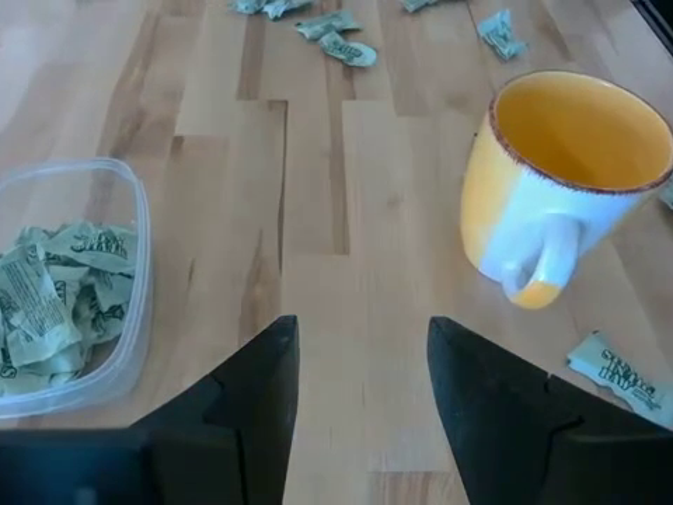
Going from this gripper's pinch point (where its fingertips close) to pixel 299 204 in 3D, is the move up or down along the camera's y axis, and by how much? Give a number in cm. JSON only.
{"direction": "up", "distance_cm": 5.4}

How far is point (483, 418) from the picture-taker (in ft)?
0.253

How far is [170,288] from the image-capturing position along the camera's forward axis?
27.2 cm

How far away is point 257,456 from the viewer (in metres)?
0.066

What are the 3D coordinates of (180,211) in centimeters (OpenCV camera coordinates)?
(-10.7, -2.8, 30.6)

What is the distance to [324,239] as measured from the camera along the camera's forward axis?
298mm

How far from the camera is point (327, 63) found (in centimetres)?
40.6

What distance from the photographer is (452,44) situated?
432 millimetres

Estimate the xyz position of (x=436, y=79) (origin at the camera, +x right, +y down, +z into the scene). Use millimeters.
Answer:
(87, -152, 400)

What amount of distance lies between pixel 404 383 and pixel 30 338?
0.190 meters

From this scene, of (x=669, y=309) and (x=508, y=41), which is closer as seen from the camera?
(x=669, y=309)

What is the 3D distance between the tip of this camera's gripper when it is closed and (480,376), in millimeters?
37

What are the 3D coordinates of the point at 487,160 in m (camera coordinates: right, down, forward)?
(0.073, -0.045, 0.224)

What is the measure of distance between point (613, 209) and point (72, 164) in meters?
0.340

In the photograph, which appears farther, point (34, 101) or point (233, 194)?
point (34, 101)

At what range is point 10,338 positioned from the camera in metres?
0.210

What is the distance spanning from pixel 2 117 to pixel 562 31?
1.675 ft

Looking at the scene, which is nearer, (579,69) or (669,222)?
(669,222)

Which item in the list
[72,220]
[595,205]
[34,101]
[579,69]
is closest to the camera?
[595,205]

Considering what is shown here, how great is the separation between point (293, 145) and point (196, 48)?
6.13 inches

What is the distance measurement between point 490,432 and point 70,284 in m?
0.225

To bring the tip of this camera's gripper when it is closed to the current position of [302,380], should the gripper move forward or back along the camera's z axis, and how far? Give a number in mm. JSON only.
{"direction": "forward", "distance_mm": 136}

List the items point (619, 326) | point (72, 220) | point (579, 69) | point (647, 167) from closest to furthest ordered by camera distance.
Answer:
point (647, 167) < point (619, 326) < point (72, 220) < point (579, 69)

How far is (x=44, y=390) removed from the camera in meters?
0.209

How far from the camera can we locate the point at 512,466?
68mm

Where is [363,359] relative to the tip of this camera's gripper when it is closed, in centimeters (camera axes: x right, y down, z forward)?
(0.8, 4.0, 14.4)

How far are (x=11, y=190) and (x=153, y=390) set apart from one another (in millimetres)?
189
